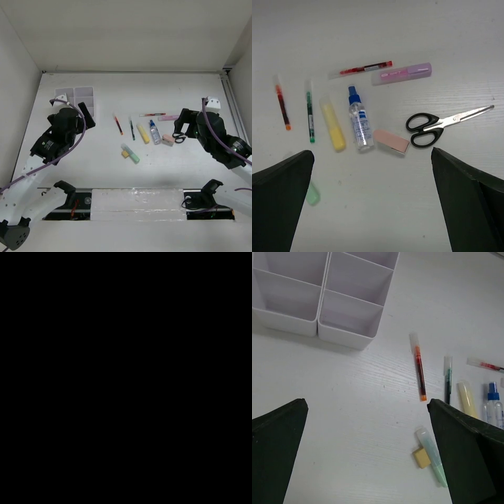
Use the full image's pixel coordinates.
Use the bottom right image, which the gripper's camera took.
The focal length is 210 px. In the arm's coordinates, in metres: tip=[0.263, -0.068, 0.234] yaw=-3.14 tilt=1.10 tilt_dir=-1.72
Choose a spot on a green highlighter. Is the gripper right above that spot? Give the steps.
Green highlighter: at (432, 456)
Spot straight below the gripper: (337, 413)
Gap right in the picture ≈ 0.180 m
Gap up in the picture ≈ -0.081 m
Picture right, in the arm's axes = (cos(yaw), sin(yaw)) = (cos(-3.14), sin(-3.14)) = (-1.000, -0.002)
Picture up, in the arm's axes = (-sin(yaw), cos(yaw)) = (0.002, -1.000)
Move = gap right × picture right + gap up × picture up = 0.180 × (-1.000, -0.002) + (-0.081) × (0.002, -1.000) = (-0.180, 0.081) m
Goal = tip + move = (0.263, -0.068) + (-0.180, 0.081) = (0.083, 0.013) m
Distance to move = √((-0.180)² + 0.081²) = 0.197 m
Lined up (within 0.02 m)? 0.197 ≥ 0.02, so no
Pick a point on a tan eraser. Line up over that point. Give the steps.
Tan eraser: at (420, 456)
Spot straight below the gripper: (337, 413)
Gap right in the picture ≈ 0.155 m
Gap up in the picture ≈ -0.080 m
Picture right, in the arm's axes = (cos(yaw), sin(yaw)) = (cos(-3.14), sin(-3.14)) = (-1.000, -0.002)
Picture up, in the arm's axes = (-sin(yaw), cos(yaw)) = (0.002, -1.000)
Move = gap right × picture right + gap up × picture up = 0.155 × (-1.000, -0.002) + (-0.080) × (0.002, -1.000) = (-0.155, 0.080) m
Goal = tip + move = (0.263, -0.068) + (-0.155, 0.080) = (0.108, 0.012) m
Distance to move = √((-0.155)² + 0.080²) = 0.174 m
Already lined up (within 0.02 m)? 0.174 ≥ 0.02, so no
